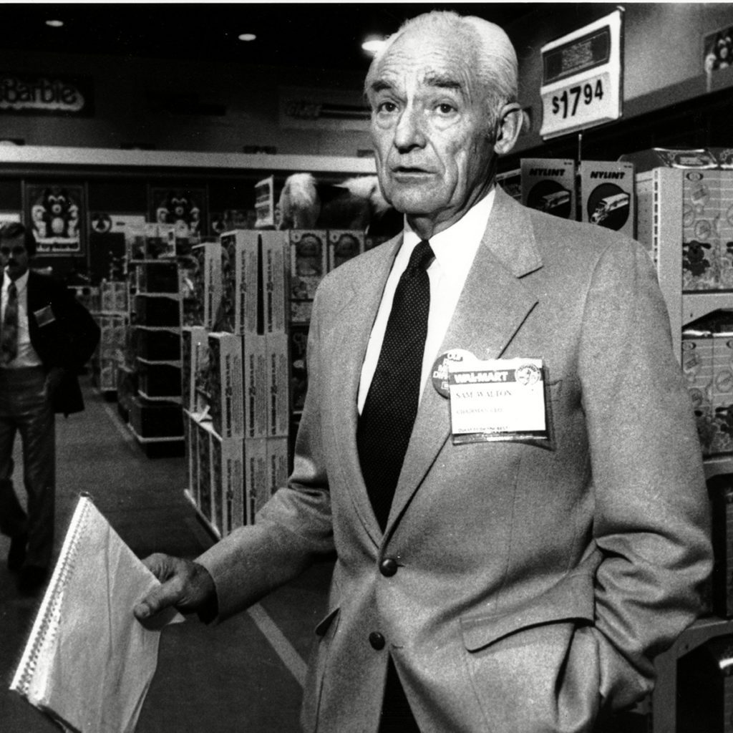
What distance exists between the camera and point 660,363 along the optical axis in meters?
1.14

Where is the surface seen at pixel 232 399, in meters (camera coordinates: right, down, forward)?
(-0.80, 0.20, 5.25)

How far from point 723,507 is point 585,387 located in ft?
4.63

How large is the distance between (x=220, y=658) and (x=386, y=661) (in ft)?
9.68

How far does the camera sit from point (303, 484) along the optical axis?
1.53 meters

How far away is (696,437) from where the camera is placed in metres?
1.17

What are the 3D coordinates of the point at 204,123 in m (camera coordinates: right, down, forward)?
(-2.82, -4.23, 15.21)

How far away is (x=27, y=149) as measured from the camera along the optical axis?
14391mm

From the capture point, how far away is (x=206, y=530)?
597 cm

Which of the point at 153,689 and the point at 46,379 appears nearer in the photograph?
the point at 153,689

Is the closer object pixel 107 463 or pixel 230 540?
pixel 230 540

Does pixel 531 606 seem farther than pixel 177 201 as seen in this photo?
No

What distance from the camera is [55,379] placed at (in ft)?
16.1

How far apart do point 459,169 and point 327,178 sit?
1444 centimetres

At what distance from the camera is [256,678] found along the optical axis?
12.3 ft

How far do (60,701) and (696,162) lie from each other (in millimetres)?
1955

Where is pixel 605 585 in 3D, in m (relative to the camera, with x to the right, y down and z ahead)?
(0.32, 0.29, 1.17)

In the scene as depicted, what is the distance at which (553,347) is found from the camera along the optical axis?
117cm

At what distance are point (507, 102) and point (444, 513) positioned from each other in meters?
0.62

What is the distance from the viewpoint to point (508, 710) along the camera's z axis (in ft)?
3.69

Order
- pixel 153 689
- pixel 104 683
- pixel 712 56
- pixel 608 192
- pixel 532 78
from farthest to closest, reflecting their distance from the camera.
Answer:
pixel 532 78
pixel 712 56
pixel 153 689
pixel 608 192
pixel 104 683

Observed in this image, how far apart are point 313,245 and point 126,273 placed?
24.2 ft

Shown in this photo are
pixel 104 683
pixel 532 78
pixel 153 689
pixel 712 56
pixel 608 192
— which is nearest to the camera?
pixel 104 683
